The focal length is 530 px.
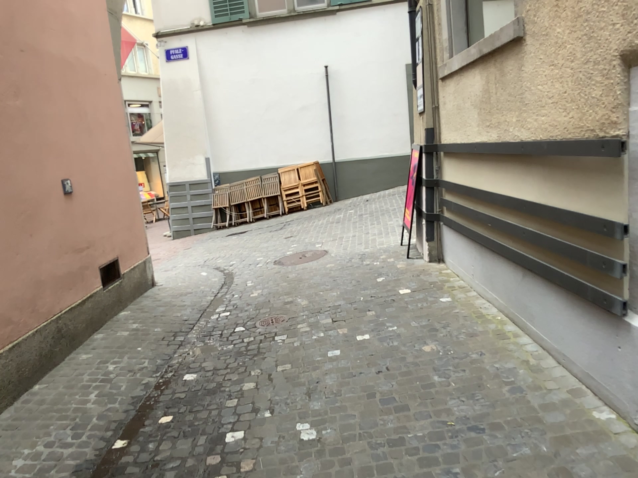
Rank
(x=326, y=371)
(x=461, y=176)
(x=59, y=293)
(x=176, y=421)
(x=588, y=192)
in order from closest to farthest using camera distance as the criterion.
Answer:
(x=588, y=192) → (x=176, y=421) → (x=326, y=371) → (x=59, y=293) → (x=461, y=176)

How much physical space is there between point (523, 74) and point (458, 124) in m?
1.35

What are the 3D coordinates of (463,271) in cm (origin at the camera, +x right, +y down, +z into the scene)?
(138, 30, 488)

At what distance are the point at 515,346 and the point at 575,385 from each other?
0.59 meters

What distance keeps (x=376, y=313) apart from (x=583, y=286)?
76.9 inches

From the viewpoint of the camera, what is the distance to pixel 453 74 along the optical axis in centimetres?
461

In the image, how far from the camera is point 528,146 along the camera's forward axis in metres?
3.17

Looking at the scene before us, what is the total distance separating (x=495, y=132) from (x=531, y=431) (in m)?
2.12

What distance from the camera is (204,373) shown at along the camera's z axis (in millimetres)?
3844

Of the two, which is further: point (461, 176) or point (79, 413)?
point (461, 176)

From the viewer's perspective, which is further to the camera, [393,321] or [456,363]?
[393,321]

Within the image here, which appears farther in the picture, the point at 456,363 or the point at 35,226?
the point at 35,226

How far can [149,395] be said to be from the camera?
11.7 feet

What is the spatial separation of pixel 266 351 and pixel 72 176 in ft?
7.56

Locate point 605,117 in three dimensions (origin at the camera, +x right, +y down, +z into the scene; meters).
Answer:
(1.32, -0.55, 2.39)

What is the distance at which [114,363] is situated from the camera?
163 inches

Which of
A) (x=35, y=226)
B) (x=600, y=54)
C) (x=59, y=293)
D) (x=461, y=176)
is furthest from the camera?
(x=461, y=176)

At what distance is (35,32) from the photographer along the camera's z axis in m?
4.22

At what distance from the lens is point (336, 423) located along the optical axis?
2.87m

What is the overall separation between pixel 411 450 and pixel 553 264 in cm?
137

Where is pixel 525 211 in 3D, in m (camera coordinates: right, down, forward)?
(1.35, -0.18, 3.38)

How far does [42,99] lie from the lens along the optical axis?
13.9ft

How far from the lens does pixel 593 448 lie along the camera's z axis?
7.60 ft
